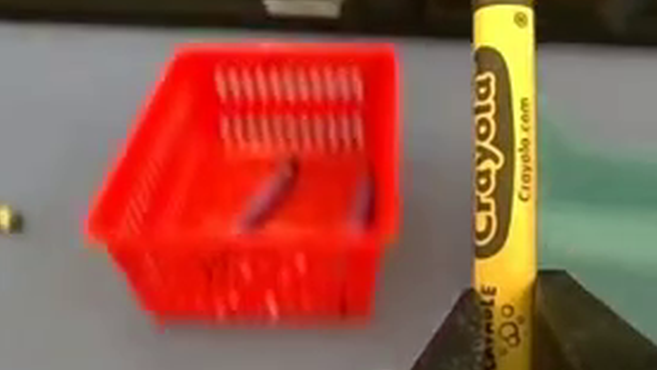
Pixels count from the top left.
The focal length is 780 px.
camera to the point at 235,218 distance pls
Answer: ~374 millimetres.
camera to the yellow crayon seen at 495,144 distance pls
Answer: ~99 millimetres.
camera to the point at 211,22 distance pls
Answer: ~540 millimetres.
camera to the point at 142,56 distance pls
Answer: ~514 millimetres.
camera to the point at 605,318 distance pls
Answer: ~84 millimetres.
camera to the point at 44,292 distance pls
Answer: ~343 millimetres.
